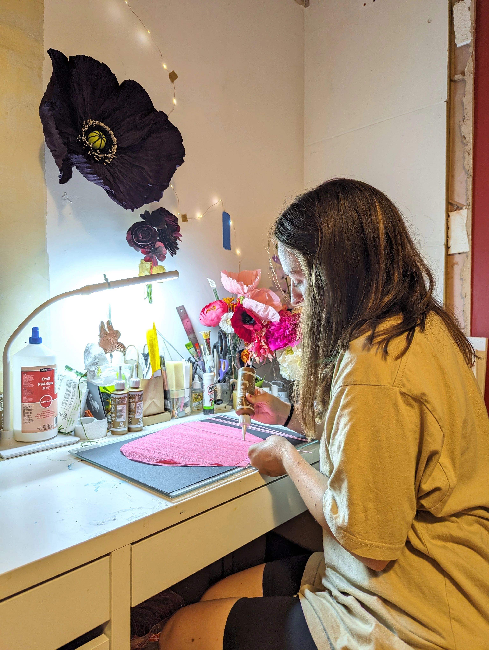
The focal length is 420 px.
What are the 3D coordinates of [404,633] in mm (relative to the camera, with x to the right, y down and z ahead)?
(224, 432, 588)

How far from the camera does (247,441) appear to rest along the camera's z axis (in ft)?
3.55

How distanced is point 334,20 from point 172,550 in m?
2.09

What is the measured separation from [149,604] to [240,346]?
2.56 feet

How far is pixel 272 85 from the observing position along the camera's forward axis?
179 cm

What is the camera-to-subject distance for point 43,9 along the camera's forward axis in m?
1.11

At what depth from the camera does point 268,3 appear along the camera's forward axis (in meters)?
1.76

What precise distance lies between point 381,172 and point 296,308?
795 mm

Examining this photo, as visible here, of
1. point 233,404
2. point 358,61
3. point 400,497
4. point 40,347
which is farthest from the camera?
point 358,61

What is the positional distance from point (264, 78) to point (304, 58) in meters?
0.33

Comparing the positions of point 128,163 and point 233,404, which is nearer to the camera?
point 128,163

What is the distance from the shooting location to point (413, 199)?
1591 mm

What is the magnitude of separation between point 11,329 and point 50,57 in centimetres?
70

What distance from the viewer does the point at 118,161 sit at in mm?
1200

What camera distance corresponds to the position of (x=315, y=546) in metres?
1.20

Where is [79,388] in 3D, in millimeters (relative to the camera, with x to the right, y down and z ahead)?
(-447, 173, 1135)

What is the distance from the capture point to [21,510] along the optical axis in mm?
704

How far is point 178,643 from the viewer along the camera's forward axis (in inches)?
30.5

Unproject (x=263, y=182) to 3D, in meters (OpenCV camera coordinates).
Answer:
(0.08, -0.60, 1.77)

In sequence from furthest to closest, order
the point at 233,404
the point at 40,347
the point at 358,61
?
1. the point at 358,61
2. the point at 233,404
3. the point at 40,347

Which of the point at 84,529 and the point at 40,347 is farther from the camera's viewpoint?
the point at 40,347

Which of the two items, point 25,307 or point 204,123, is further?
point 204,123

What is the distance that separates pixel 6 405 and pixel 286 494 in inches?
28.8
